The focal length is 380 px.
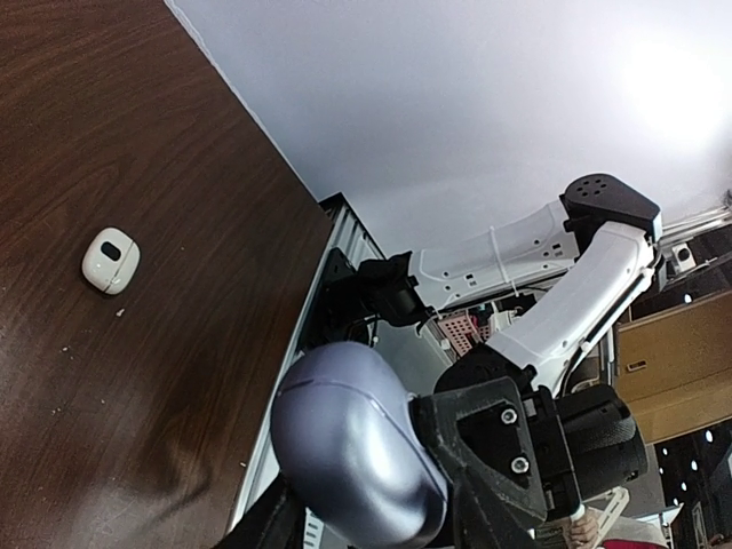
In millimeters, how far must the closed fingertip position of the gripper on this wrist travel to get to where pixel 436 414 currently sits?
25

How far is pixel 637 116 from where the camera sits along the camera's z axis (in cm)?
47.9

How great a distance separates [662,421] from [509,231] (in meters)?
2.794

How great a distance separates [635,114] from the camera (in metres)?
0.479

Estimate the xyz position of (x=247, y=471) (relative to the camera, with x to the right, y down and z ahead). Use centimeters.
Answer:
(-12.7, 18.3, 33.6)

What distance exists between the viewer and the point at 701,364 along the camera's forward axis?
203.9 centimetres

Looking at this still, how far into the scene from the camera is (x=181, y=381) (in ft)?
1.017

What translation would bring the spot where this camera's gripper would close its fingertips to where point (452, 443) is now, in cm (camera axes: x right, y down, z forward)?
(2.0, -0.9, 0.7)

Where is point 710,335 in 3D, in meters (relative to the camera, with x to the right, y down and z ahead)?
(2.513, 0.368, 2.119)

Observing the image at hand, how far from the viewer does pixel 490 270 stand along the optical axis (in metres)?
0.418

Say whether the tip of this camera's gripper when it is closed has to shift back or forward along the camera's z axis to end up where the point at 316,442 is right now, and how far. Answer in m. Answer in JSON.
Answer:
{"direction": "back", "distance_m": 0.017}

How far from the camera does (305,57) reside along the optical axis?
50.3 cm

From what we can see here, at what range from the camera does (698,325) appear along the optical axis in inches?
87.86

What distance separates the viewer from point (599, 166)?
1.819 ft

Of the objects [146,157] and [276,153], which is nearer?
[146,157]

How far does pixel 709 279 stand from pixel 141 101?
495.3cm

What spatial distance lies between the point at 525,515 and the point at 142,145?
1.428ft

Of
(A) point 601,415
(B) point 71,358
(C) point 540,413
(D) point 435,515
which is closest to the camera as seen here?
(D) point 435,515

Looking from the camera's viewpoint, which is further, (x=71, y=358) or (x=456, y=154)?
(x=456, y=154)

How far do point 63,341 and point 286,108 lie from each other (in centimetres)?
47.9

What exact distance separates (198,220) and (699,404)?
10.171 ft

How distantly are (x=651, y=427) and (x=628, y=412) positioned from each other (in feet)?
9.512

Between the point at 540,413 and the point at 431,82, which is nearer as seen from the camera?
the point at 540,413

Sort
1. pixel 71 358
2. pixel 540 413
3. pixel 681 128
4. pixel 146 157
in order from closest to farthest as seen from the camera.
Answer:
pixel 540 413
pixel 71 358
pixel 146 157
pixel 681 128

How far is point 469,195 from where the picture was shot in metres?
0.634

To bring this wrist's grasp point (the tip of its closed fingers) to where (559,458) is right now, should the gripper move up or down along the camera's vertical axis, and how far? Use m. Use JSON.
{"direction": "down", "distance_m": 0.023}

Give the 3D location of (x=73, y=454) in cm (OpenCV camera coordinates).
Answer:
(-21.9, 12.2, 20.2)
